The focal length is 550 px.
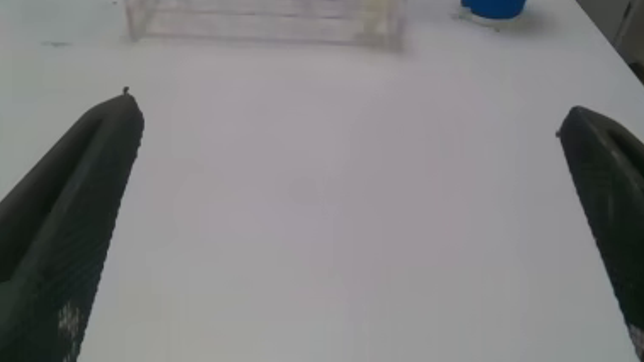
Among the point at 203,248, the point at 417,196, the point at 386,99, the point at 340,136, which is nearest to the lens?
the point at 203,248

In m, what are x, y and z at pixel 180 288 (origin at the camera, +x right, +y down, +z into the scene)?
(-0.075, 0.056, 0.294)

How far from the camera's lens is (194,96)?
0.416m

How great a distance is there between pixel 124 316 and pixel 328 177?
148mm

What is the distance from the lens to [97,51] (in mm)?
454

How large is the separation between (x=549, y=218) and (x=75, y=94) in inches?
13.60

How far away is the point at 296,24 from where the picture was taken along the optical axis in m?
0.467

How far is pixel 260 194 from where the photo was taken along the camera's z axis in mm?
345

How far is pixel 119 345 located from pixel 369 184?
0.570ft

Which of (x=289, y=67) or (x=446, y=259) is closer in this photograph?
(x=446, y=259)

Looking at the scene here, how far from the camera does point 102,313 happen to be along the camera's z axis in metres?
0.281

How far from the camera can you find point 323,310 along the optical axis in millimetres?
290

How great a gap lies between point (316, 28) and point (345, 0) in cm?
3.5

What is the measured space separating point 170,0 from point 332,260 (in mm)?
275

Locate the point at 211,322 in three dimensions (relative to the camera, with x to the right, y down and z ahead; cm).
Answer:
(-5.6, 7.1, 28.1)

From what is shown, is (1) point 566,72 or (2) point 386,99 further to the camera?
(1) point 566,72

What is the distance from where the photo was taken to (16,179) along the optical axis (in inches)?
13.40

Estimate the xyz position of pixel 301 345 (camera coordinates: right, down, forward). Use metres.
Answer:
(-0.010, 0.080, 0.275)

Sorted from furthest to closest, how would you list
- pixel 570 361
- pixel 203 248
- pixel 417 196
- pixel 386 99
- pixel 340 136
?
1. pixel 386 99
2. pixel 340 136
3. pixel 417 196
4. pixel 203 248
5. pixel 570 361

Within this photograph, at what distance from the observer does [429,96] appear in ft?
1.412

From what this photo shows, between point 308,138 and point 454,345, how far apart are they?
171 millimetres

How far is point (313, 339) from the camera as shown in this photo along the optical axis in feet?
0.911

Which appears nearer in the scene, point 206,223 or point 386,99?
point 206,223
